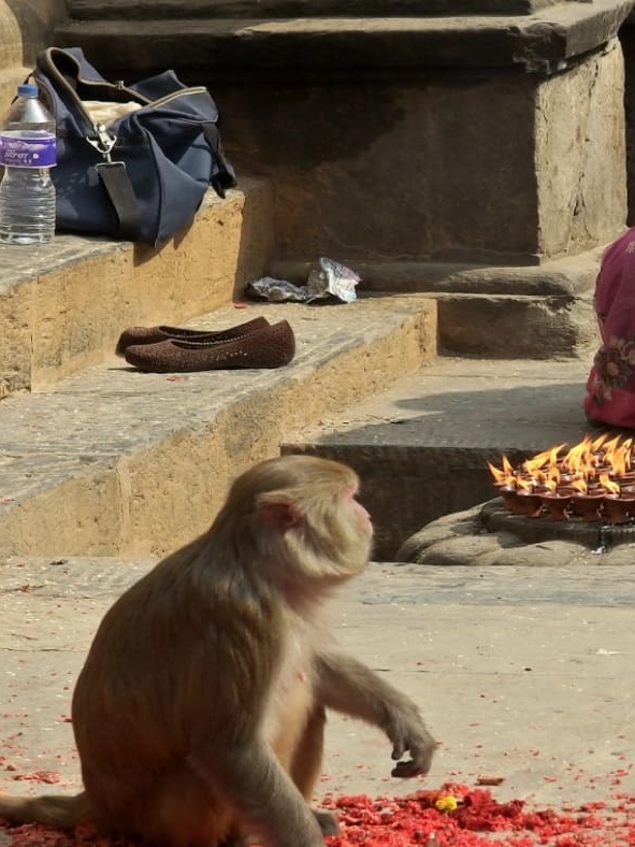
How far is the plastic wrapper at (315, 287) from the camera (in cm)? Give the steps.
Endpoints: (249, 282), (359, 283)
True span: about 33.9 cm
Span in the image = sqrt((359 - 249)^2 + (283 - 282)^2) = 110 px
Focal length: about 4430 px
Distance = focal length * true span / span in the image = 4430 * 33.9 / 110 = 1365.2 cm
